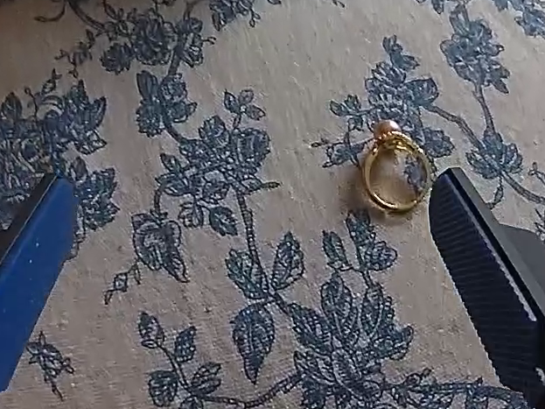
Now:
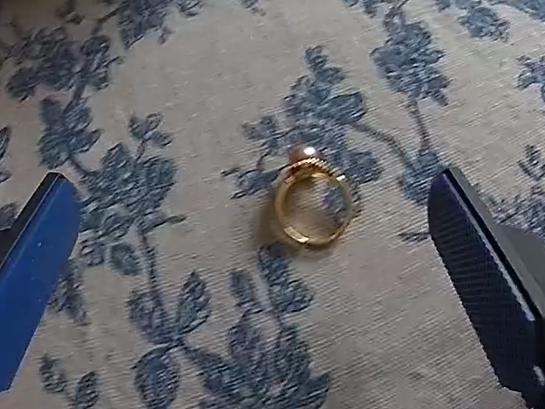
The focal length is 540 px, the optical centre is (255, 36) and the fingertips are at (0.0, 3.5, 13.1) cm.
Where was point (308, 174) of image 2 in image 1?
[391, 146]
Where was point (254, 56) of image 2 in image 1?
[336, 42]
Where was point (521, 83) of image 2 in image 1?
out of view
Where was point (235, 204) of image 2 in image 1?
[325, 172]
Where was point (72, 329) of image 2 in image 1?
[171, 287]
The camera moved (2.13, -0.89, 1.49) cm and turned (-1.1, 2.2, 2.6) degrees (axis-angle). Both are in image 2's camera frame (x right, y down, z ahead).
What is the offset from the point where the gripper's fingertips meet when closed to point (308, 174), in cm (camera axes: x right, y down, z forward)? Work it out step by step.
In image 1: (391, 146)
Lens distortion: too large to triangulate
Depth by eye: about 13.7 cm
Right of the camera = (x - centre x) * depth / focal length = (308 - 255) * 13.7 / 540 = 1.3 cm
Down from the camera = (y - centre y) * depth / focal length = (174 - 36) * 13.7 / 540 = 3.5 cm
From the fingertips = (right, down, depth) - fingertips = (1.3, 3.5, 13.7) - (0.0, 3.5, 13.1) = (1.3, 0.0, 0.6) cm
Between the fingers? maybe
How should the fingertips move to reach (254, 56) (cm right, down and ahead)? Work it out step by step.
In image 1: (336, 42)
Lens distortion: small
Corrected for the turn = (336, 42) rotated by (1.1, -2.2, -2.6) degrees = (315, 28)
Parallax in x = 315 - 254 = 61 px
Pixels from centre = 315 - 255 = 60 px
Depth = (focal length * move right - pixels from centre * move ahead) / parallax = (540 * 2.13 - 60 * 1.49) / 61 = (1150.2 - 89.4) / 61 = 1060.8 / 61 = 17.4 cm
Right of the camera = (x - centre x) * depth / focal length = (254 - 255) * 17.4 / 540 = 0.0 cm
Down from the camera = (y - centre y) * depth / focal length = (56 - 36) * 17.4 / 540 = 0.6 cm
From the fingertips = (right, down, depth) - fingertips = (0.0, 0.6, 17.4) - (0.0, 3.5, 13.1) = (0.0, -2.9, 4.3) cm
Between the fingers? no
